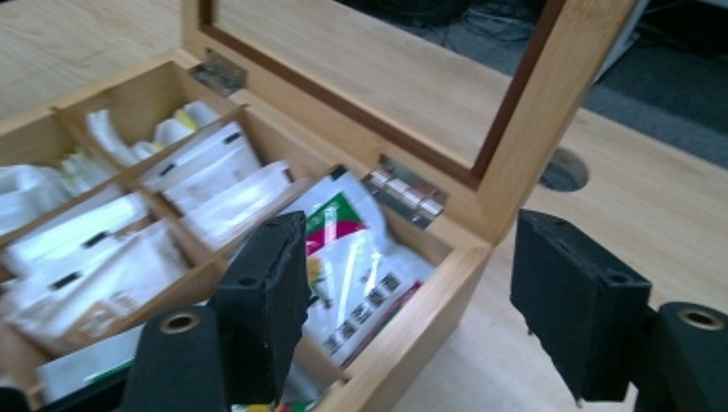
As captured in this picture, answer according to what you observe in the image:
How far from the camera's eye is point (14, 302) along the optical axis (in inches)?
6.35

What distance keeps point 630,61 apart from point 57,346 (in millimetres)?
1963

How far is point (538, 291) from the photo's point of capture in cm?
8.8

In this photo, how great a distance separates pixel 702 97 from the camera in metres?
1.46

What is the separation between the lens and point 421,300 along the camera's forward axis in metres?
0.15

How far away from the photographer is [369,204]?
0.19m

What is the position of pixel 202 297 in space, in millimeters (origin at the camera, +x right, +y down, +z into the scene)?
(-64, 36, 165)

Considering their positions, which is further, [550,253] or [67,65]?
[67,65]

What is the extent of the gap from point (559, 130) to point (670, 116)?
161.7 centimetres

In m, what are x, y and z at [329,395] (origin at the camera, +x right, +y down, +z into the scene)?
(-0.011, 0.061, 0.131)

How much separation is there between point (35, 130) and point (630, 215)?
0.36 meters

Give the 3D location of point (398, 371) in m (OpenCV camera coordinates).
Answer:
(0.013, 0.062, 0.154)

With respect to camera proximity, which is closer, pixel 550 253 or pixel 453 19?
pixel 550 253

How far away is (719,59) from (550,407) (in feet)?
6.80

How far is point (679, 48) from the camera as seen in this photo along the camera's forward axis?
1.67m

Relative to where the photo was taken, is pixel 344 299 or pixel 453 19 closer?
pixel 344 299

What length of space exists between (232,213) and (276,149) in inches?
1.64

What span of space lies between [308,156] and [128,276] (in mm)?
96

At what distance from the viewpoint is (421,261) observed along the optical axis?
0.18 metres

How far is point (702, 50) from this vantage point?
1.65 metres

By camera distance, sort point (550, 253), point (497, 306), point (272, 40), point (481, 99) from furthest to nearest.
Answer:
1. point (272, 40)
2. point (481, 99)
3. point (497, 306)
4. point (550, 253)

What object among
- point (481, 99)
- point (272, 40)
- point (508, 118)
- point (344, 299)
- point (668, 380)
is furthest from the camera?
point (272, 40)

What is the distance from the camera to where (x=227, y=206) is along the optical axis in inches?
8.47
